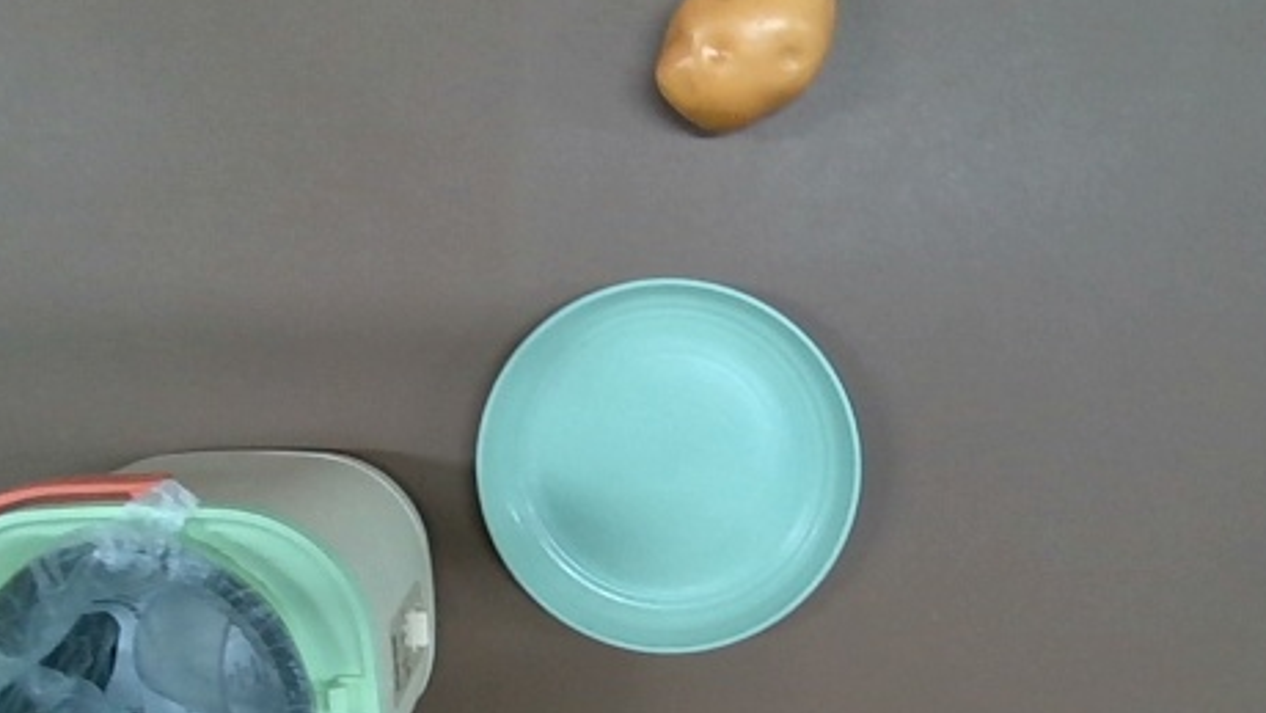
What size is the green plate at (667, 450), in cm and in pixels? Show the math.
Real size ≈ 19.9 cm
Edges: (534, 332), (801, 599)
Apparent size = √((801 - 534)² + (599 - 332)²) = 378 px
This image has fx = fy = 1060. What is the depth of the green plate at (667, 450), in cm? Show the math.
Depth = focal length · real size / apparent size = 1060 · 19.9 / 378 = 55.8 cm
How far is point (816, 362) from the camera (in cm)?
54.3
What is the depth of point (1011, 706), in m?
0.601
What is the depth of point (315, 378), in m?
0.568
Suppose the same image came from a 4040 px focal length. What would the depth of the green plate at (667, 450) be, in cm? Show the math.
Depth = focal length · real size / apparent size = 4040 · 19.9 / 378 = 212.7 cm
